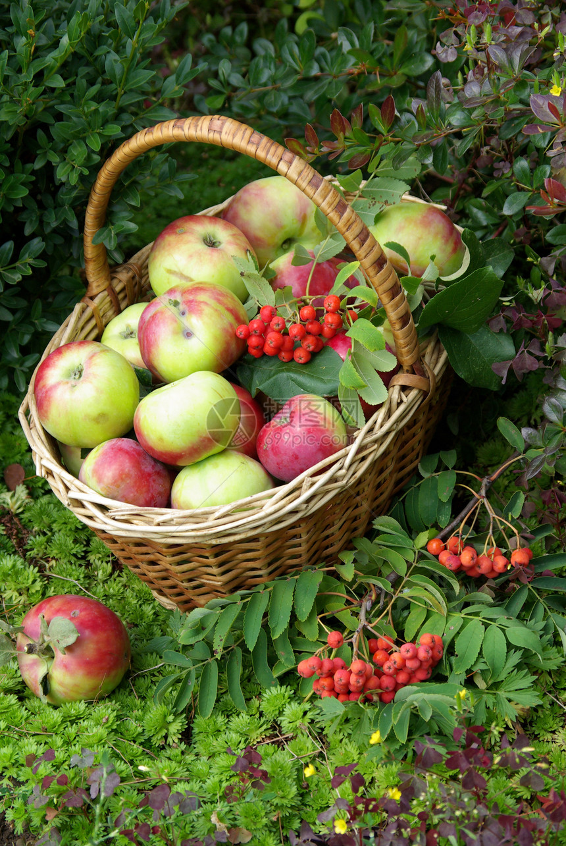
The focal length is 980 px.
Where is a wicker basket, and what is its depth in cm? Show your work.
Location: (283, 508)
Edges: (236, 122), (257, 583)
Apparent size = sqrt((257 - 236)^2 + (583 - 122)^2) = 461 px
Real size ≈ 31.8 cm
Distance = focal length * real size / apparent size = 980 * 31.8 / 461 = 67.6 cm
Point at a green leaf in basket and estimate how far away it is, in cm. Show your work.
Location: (291, 376)
Edges: (237, 377), (337, 374)
Apparent size = sqrt((337 - 237)^2 + (377 - 374)^2) = 100 px
Real size ≈ 7.2 cm
Distance = focal length * real size / apparent size = 980 * 7.2 / 100 = 70.6 cm
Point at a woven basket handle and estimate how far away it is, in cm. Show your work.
Location: (299, 178)
Edges: (117, 151), (406, 297)
Apparent size = sqrt((406 - 117)^2 + (297 - 151)^2) = 324 px
Real size ≈ 22.0 cm
Distance = focal length * real size / apparent size = 980 * 22.0 / 324 = 66.5 cm
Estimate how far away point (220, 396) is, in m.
0.685
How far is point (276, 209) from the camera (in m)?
0.803
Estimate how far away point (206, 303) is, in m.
0.719
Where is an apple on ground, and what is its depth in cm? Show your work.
Location: (72, 650)
Edges: (16, 647), (129, 652)
Apparent size = sqrt((129 - 16)^2 + (652 - 647)^2) = 113 px
Real size ≈ 7.8 cm
Distance = focal length * real size / apparent size = 980 * 7.8 / 113 = 67.6 cm
